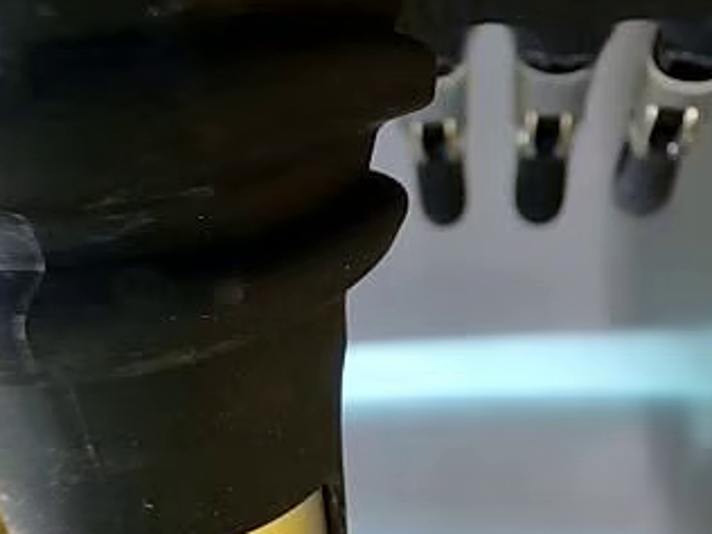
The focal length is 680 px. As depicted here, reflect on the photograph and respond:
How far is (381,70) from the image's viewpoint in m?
0.062

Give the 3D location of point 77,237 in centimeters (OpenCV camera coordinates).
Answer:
(-2.1, -0.2, 5.6)

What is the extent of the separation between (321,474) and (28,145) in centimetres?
4.2

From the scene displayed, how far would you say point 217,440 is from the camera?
6.5 centimetres

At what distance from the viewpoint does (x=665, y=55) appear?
117 mm

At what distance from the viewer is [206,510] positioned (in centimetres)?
6.7

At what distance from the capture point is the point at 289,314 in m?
0.062

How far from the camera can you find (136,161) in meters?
0.052

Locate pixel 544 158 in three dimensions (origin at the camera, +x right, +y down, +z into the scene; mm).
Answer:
(51, -29, 181)

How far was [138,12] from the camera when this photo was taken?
0.050m

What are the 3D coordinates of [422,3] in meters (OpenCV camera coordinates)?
(0.008, -0.032, 0.084)

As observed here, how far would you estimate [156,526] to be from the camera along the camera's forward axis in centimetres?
6.7

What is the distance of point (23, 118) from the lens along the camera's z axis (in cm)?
5.2

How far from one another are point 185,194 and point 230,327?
12 millimetres

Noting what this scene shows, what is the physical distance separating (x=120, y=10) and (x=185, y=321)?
23 millimetres
